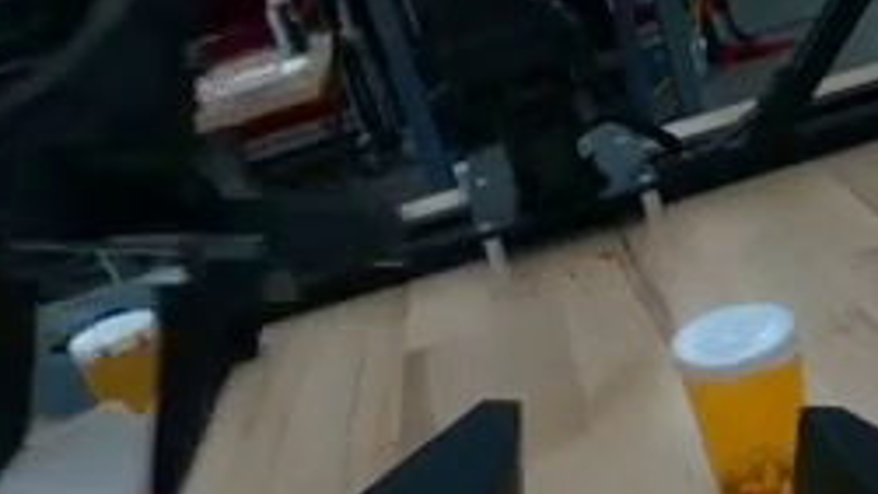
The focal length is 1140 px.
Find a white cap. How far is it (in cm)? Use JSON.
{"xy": [736, 341], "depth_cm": 40.1}
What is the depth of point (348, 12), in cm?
269.7
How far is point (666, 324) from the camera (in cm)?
59.5
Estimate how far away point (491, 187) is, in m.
0.765
